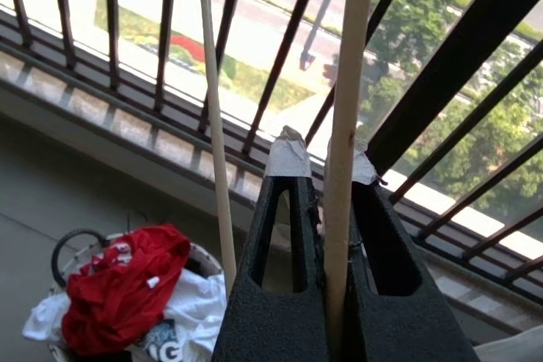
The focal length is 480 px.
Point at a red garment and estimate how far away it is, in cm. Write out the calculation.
Location: (115, 311)
Edge pixels: (65, 339), (187, 240)
Apparent size = sqrt((187 - 65)^2 + (339 - 240)^2) = 157 px
Actual size: about 29.4 cm
Distance from the camera = focal length * actual size / apparent size = 480 * 29.4 / 157 = 89.9 cm
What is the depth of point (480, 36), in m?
0.76
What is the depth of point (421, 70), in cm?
86.4
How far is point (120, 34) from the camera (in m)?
1.11
